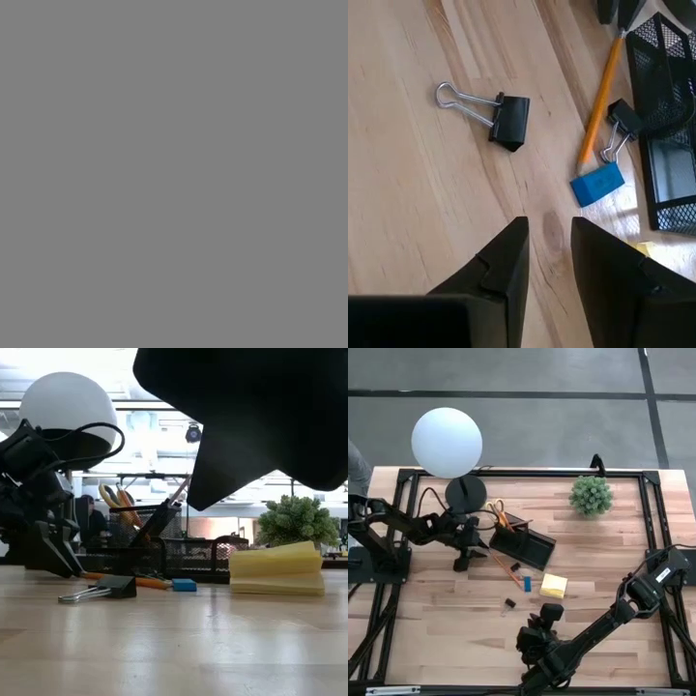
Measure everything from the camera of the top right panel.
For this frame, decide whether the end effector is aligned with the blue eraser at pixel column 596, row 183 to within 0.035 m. No
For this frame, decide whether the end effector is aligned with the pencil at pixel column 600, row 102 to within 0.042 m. No
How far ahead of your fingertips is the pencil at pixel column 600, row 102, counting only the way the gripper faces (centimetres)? 16.7 cm
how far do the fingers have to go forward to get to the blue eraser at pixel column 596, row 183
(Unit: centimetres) 11.0 cm
